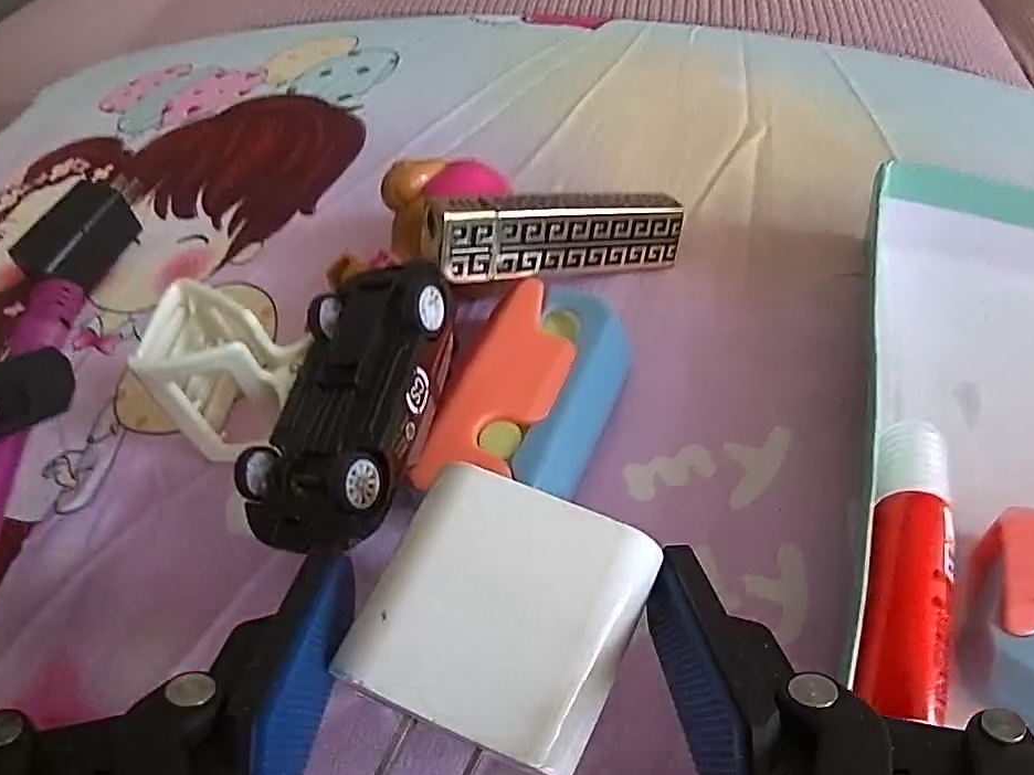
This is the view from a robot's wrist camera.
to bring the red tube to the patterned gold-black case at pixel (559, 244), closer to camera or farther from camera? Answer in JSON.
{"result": "farther"}
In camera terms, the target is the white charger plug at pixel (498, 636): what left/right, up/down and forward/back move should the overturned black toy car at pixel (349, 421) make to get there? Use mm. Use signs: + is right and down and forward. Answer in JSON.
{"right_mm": 31, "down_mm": 30, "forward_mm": -45}
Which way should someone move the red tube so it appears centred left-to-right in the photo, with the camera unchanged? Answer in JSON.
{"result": "left"}
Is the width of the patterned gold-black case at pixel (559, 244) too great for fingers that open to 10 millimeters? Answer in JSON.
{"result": true}
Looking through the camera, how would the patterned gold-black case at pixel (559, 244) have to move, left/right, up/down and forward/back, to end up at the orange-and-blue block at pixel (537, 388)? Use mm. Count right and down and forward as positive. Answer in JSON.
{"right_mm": -8, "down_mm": 40, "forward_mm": -20}
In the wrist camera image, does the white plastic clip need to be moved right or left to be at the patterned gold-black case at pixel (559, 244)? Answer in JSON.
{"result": "right"}
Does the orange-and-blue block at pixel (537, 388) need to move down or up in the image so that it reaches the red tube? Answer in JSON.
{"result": "down"}
